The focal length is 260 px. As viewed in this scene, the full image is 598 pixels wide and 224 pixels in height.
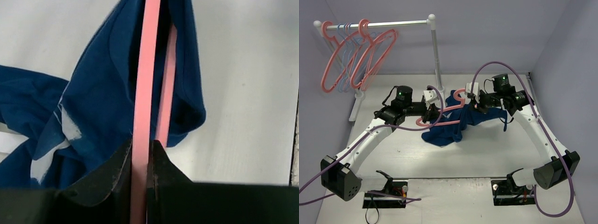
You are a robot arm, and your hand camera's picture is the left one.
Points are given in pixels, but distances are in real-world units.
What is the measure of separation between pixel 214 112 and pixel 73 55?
0.249m

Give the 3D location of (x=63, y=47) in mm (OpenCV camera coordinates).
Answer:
(-146, -109, 446)

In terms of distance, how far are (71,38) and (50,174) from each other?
24.0 cm

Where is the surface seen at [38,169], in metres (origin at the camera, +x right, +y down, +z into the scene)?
(-0.136, 0.071, 0.324)

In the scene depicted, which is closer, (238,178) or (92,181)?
(92,181)

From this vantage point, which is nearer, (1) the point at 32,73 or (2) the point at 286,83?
(1) the point at 32,73

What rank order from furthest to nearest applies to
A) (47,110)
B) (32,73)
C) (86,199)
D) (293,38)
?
1. (293,38)
2. (32,73)
3. (47,110)
4. (86,199)

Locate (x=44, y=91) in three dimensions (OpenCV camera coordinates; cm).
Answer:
(-15.7, -3.1, 39.5)

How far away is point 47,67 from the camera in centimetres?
43.1

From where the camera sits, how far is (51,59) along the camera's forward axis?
43.7 centimetres

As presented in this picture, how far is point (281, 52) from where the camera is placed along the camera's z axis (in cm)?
46.6

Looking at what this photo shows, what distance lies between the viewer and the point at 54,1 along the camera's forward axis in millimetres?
478

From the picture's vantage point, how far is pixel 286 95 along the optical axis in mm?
437

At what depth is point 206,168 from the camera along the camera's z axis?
1.274 ft

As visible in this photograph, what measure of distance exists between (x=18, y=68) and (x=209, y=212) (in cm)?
45.2

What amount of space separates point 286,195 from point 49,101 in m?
0.385

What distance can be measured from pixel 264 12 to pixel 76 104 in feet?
1.303

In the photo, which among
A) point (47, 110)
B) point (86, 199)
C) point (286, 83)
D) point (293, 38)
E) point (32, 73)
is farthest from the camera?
point (293, 38)

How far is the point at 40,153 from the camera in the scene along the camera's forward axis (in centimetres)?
32.7

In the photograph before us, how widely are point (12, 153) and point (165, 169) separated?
0.309 metres

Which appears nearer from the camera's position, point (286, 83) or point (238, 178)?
point (238, 178)

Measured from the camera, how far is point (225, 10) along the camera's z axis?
1.615 ft

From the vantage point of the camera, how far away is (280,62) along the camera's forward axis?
1.506 feet
